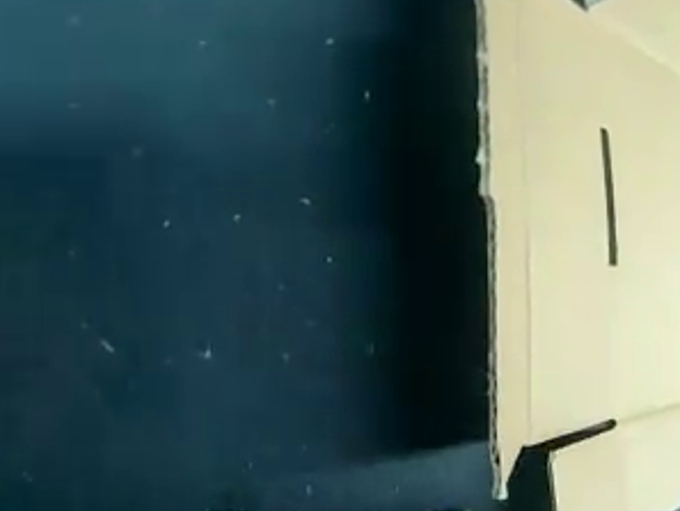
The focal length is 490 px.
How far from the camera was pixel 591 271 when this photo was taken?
0.123 metres

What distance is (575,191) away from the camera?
0.123m

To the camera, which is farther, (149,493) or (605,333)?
(605,333)

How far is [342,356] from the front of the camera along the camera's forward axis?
9.1 cm

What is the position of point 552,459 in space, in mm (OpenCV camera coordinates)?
(50, 48, 99)

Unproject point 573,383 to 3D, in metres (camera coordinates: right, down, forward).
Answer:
(0.062, 0.034, 0.115)

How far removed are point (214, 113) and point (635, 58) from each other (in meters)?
0.151

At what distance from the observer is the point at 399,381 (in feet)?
0.312

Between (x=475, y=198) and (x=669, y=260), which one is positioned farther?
(x=669, y=260)

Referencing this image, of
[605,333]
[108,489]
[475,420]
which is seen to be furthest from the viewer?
[605,333]

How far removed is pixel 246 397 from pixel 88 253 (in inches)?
1.50

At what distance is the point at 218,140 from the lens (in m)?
0.086

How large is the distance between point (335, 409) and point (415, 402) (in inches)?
0.71

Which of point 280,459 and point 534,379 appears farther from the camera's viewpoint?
point 534,379

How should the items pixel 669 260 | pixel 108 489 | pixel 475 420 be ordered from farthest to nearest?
pixel 669 260
pixel 475 420
pixel 108 489

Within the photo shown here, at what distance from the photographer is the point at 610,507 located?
104 mm

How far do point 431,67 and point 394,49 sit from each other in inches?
0.39

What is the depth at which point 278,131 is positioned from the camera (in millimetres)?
91

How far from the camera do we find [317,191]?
93 millimetres

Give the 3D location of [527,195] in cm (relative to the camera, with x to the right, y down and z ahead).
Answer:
(4.6, -1.6, 11.4)

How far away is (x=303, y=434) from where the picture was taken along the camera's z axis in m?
0.086

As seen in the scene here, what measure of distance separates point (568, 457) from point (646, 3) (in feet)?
0.617
